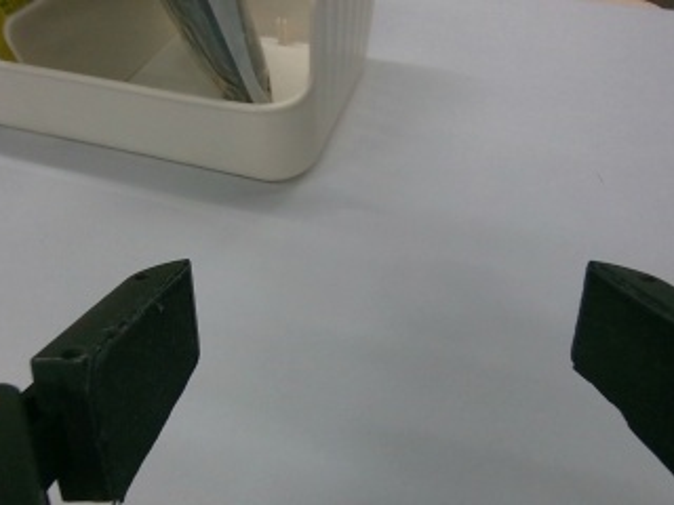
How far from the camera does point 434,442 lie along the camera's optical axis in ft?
0.492

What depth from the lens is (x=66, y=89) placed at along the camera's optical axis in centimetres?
20.0

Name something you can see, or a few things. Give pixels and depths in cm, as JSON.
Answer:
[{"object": "bin", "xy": [217, 116], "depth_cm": 18.6}]

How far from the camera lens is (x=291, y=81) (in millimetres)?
271

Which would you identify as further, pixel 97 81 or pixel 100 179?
pixel 100 179

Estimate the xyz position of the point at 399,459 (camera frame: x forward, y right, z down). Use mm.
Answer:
(147, 20, 67)

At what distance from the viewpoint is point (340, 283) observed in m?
0.189

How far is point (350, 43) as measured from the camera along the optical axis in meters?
0.233

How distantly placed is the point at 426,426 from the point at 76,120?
20.7cm

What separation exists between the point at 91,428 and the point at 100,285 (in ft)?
0.475

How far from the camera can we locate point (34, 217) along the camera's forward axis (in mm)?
213

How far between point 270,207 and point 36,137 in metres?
0.141

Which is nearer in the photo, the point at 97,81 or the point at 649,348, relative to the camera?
the point at 649,348

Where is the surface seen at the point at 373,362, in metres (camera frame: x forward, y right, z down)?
(0.167, 0.014, 0.041)

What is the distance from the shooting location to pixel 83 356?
6.1cm

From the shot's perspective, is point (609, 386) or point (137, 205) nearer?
point (609, 386)

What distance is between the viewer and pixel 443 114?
257 millimetres

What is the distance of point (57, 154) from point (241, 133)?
11.6 cm
